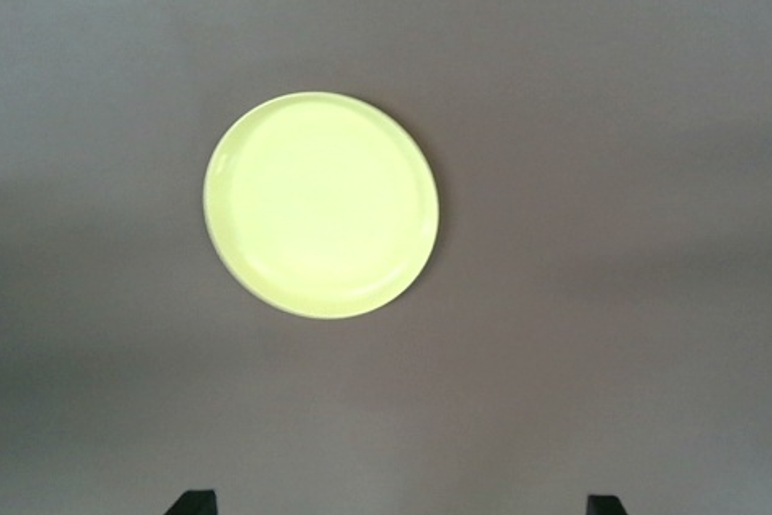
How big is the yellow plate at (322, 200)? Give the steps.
True size ≈ 18.6 cm
Opposite edges: (204, 205), (436, 205)
Size in the image = 436 − 204 = 232 px
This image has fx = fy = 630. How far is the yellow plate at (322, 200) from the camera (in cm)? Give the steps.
Depth = focal length × true size / size in the image = 630 × 18.6 / 232 = 50.5 cm
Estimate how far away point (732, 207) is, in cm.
51.3
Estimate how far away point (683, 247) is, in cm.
52.6
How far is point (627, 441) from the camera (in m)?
0.600
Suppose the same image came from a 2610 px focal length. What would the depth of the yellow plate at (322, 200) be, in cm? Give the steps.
Depth = focal length × true size / size in the image = 2610 × 18.6 / 232 = 209.3 cm
